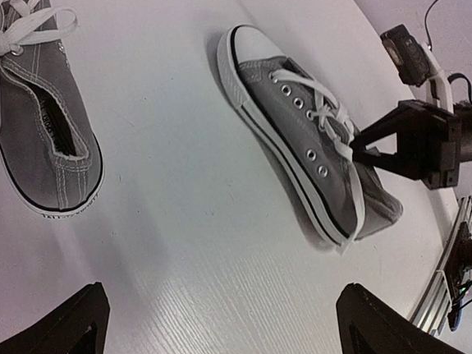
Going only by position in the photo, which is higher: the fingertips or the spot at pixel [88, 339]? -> the fingertips
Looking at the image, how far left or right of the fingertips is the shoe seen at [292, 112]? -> right by 6.0cm
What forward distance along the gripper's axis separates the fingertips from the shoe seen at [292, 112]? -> 18.1cm
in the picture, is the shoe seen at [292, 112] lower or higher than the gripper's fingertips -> higher
